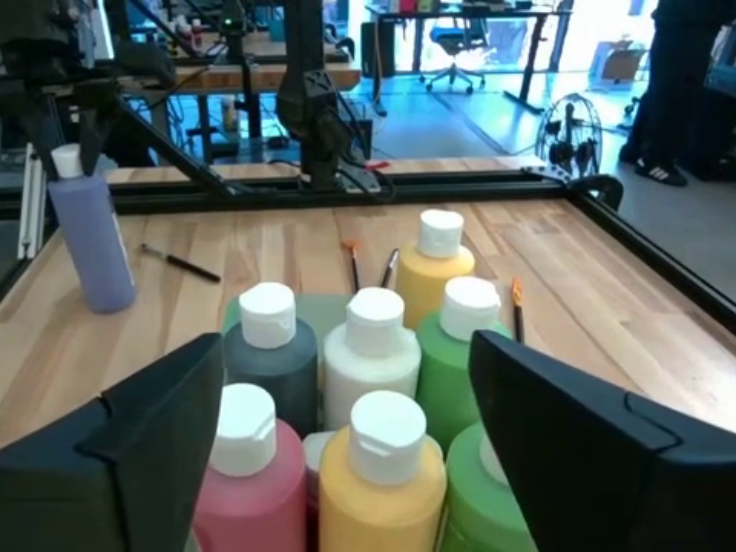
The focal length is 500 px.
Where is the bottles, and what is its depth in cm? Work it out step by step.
Pixel: (345, 382)
Endpoints: (325, 358), (420, 358)
Span in the image = 420 - 325 = 95 px
Physical span ≈ 4.7 cm
Depth = focal length * physical span / span in the image = 500 * 4.7 / 95 = 24.7 cm
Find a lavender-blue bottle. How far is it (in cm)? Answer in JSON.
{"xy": [97, 238], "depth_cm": 45.9}
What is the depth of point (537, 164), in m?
0.809
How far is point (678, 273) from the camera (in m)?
0.538
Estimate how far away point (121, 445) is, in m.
0.060
